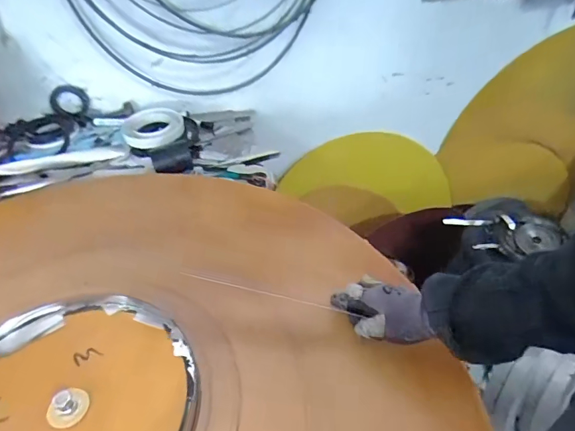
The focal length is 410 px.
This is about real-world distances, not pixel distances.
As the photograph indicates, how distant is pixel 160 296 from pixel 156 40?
0.65m

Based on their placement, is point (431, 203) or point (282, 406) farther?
point (431, 203)

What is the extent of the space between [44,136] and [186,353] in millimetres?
658

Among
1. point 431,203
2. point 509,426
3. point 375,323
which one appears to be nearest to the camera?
point 375,323

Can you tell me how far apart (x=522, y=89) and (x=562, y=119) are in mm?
237

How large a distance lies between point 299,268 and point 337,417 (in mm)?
246

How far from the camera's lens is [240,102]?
1123 millimetres

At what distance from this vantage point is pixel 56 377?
19.39 inches

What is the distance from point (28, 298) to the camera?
577 mm

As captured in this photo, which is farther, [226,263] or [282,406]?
[226,263]

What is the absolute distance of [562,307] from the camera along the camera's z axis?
42.1 cm

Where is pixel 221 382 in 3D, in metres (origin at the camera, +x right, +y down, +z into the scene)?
(-0.077, 0.194, 0.480)

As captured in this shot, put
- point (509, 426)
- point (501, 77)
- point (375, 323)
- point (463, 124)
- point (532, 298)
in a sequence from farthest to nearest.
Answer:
point (463, 124), point (501, 77), point (509, 426), point (375, 323), point (532, 298)

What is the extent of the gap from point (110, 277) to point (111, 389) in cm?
17.8

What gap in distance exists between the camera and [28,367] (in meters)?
0.50

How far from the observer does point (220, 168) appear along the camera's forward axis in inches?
34.40

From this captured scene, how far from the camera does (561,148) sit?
4.751 ft

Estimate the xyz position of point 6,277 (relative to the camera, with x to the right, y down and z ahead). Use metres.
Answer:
(-0.395, 0.087, 0.582)

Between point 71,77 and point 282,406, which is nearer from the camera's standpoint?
point 282,406

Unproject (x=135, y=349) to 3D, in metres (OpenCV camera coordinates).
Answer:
(-0.191, 0.168, 0.520)

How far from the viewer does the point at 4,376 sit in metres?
0.49

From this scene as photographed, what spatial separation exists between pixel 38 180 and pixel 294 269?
598 mm

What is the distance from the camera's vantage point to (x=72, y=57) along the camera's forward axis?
3.008ft
